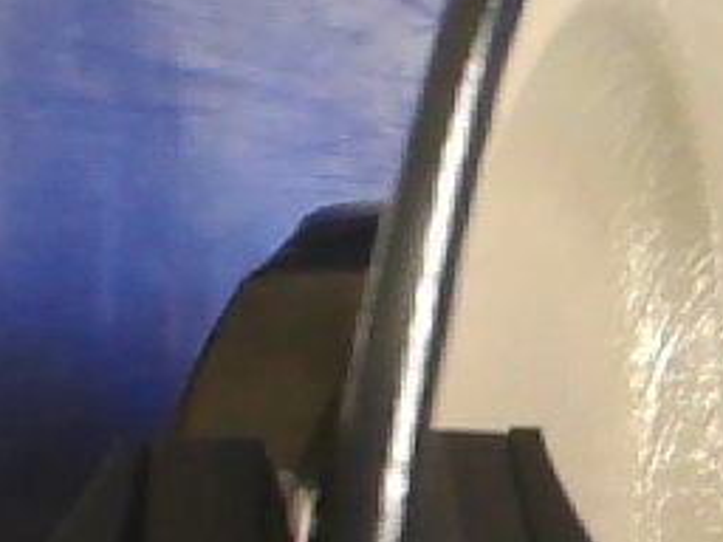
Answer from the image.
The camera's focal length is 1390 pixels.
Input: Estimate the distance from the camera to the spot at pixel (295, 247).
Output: 15 cm
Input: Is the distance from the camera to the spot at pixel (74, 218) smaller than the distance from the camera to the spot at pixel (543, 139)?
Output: no
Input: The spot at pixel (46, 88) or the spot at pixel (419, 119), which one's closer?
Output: the spot at pixel (419, 119)
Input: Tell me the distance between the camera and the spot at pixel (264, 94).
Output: 27 cm
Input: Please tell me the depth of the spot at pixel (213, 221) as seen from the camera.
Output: 25 cm
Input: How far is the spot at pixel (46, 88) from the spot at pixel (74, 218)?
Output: 2 cm
